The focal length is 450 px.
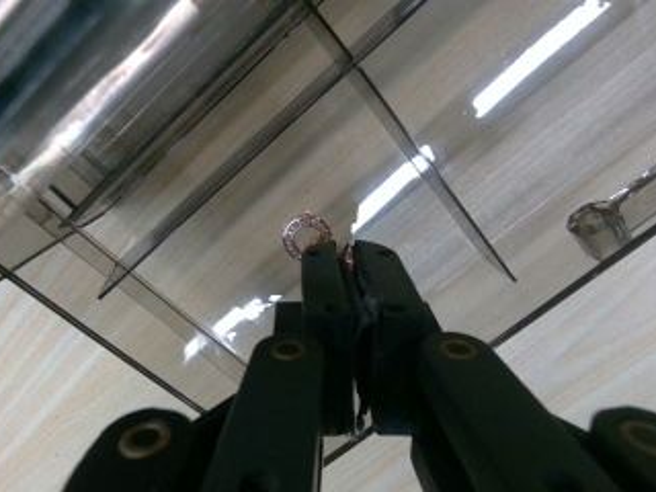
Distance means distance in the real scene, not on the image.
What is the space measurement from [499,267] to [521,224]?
0.017 m

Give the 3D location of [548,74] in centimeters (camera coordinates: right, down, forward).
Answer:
(6.6, -5.2, 13.7)

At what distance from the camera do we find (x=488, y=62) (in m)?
0.133

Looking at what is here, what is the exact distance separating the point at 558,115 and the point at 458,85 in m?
0.034

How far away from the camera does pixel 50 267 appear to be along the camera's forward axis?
0.464 feet

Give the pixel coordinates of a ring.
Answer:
(306,234)

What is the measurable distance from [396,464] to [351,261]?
0.109 m

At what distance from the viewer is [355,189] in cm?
14.2

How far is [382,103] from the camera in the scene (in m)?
0.134

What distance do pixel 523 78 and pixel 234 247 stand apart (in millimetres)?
103

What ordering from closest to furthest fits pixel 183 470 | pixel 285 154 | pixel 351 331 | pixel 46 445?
pixel 183 470
pixel 351 331
pixel 285 154
pixel 46 445

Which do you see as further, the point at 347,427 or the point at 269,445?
the point at 347,427

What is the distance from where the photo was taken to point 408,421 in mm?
80

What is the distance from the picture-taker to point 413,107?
0.445ft

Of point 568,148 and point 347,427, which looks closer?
point 347,427

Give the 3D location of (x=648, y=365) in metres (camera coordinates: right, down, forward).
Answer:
(0.127, 0.047, 0.180)

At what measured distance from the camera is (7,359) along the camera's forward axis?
15.2 cm

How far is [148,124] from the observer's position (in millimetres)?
129
